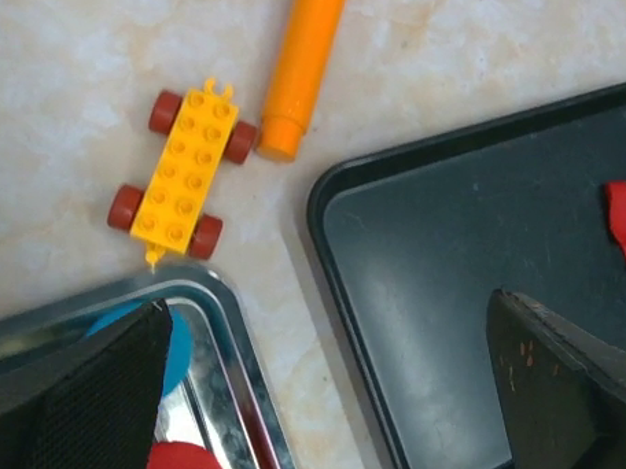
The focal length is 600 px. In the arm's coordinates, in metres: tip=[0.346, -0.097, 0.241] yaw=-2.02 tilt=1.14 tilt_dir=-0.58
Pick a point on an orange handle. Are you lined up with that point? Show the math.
Orange handle: at (305, 33)
Going straight down, the gripper lands at: (230, 352)
Error right in the image ~ 0.033 m
Error up in the image ~ 0.200 m
Image right, in the arm's axes = (cos(yaw), sin(yaw)) = (cos(-2.02), sin(-2.02)) = (-0.434, -0.901)
Image up, in the arm's axes = (-sin(yaw), cos(yaw)) = (0.901, -0.434)
Move = error right * image right + error up * image up = 0.033 * (-0.434, -0.901) + 0.200 * (0.901, -0.434) = (0.166, -0.117) m
Target = tip + move = (0.346, -0.097) + (0.166, -0.117) = (0.512, -0.214) m
Distance to move = sqrt(0.166**2 + (-0.117)**2) = 0.203 m
Lined up (within 0.02 m)? 0.203 >= 0.02, so no
